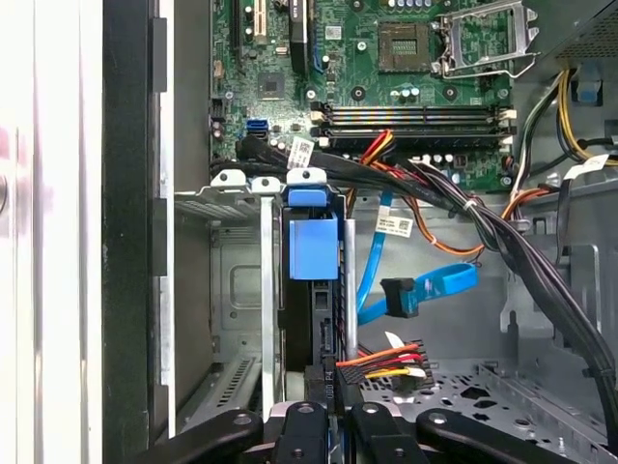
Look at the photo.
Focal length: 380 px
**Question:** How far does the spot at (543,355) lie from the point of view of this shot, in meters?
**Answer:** 0.278

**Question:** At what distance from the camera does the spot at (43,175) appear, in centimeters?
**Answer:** 33.0

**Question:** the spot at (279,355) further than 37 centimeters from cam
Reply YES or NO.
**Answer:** NO

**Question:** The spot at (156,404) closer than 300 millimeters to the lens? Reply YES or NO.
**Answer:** YES

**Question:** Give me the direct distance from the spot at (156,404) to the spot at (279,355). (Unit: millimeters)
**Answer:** 53

